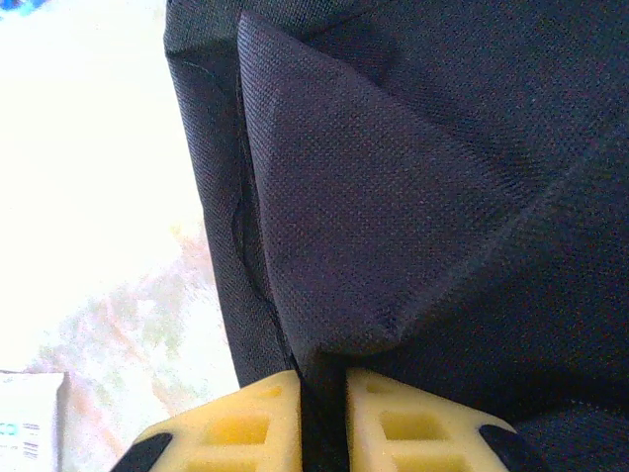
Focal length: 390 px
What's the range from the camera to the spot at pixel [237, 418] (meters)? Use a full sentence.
In camera coordinates, the spot at pixel [237, 418] has a depth of 0.071 meters.
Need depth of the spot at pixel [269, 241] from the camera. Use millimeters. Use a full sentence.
The spot at pixel [269, 241] sits 97 millimeters from the camera.
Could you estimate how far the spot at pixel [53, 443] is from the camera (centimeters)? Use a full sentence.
The distance between the lens and the spot at pixel [53, 443] is 25.1 centimeters.
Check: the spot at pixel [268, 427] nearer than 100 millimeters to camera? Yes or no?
Yes
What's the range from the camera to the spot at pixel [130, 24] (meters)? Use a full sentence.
From the lens, the spot at pixel [130, 24] is about 0.276 meters away.
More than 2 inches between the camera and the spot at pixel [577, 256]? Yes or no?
Yes
